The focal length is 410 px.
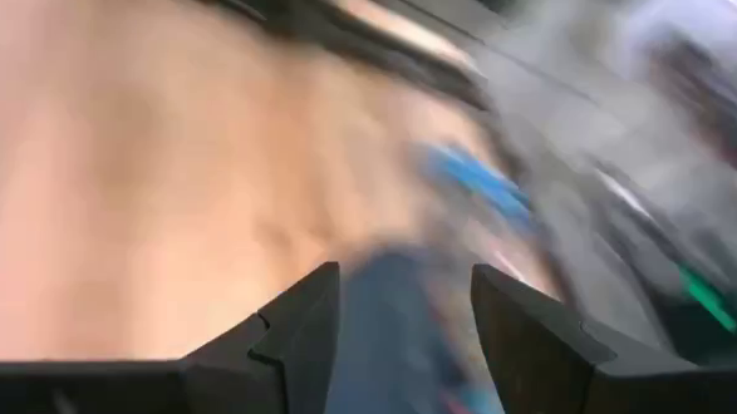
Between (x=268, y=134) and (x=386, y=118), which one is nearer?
(x=268, y=134)

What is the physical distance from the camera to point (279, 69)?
1.547 ft

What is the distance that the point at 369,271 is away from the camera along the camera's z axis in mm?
383

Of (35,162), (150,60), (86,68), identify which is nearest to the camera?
(35,162)

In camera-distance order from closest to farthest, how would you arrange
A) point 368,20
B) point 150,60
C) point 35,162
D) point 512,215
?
point 35,162 < point 150,60 < point 512,215 < point 368,20

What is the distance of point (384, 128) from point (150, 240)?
0.324m

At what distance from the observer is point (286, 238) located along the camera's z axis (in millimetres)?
352

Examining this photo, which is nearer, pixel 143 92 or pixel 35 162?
pixel 35 162

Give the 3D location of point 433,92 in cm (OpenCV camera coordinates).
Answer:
(10.7, -18.8, 66.7)

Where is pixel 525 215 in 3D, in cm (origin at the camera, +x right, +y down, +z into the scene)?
(23.6, 1.2, 61.1)

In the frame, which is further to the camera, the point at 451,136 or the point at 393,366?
the point at 451,136

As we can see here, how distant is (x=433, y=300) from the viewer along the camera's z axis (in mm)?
408

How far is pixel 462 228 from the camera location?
19.83 inches

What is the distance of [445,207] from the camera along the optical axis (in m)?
0.492

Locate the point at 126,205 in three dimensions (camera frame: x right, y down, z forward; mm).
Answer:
(-172, -1, 289)

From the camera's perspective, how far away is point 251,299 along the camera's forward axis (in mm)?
305

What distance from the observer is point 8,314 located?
221 millimetres

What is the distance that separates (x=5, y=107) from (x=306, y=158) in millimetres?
234

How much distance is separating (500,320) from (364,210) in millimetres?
341

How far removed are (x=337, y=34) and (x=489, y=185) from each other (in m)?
0.291

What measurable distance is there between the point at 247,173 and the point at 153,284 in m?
0.129

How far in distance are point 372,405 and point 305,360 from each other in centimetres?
27.5

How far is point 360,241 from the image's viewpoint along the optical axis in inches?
15.68
